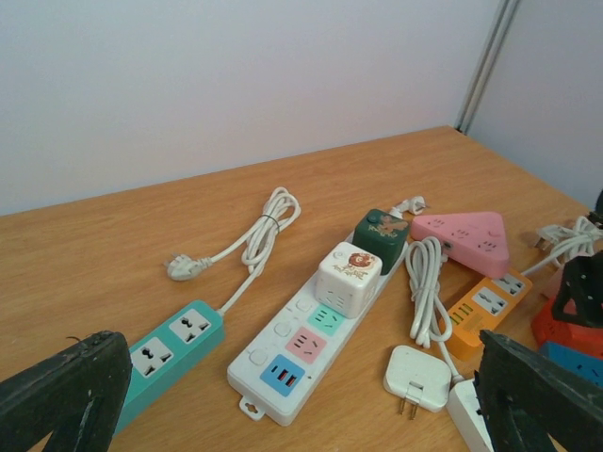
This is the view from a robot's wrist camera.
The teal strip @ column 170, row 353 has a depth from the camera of three hundred seventy-three millimetres.
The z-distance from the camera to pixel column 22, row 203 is five hundred sixty-three millimetres.
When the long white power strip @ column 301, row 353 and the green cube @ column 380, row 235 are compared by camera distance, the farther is the green cube.
